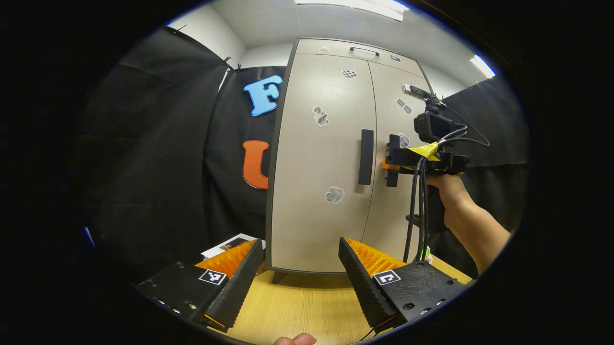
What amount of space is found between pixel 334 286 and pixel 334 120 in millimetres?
621

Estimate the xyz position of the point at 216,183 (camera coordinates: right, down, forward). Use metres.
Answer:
(-0.505, 0.052, 0.766)

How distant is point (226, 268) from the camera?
0.079 meters

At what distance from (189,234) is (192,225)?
0.205ft

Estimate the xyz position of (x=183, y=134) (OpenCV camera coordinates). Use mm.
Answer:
(-618, -231, 566)

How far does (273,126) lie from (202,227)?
779mm

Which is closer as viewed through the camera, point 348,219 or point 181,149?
point 348,219

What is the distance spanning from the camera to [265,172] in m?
0.770

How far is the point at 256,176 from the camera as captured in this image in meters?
0.771

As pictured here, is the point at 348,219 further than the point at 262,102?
No

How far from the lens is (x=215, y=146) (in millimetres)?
757

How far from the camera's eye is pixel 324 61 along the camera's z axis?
13.43 inches

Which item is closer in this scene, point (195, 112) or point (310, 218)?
point (310, 218)

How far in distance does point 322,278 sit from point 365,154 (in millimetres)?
520

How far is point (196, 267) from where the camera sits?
64 mm

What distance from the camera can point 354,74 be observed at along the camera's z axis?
0.342m

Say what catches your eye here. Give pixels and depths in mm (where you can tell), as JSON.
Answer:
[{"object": "tabletop", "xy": [298, 306]}, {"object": "shoe cabinet", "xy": [316, 157], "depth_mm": 358}, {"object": "black cables", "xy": [421, 206]}]

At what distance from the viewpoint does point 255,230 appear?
0.791 metres
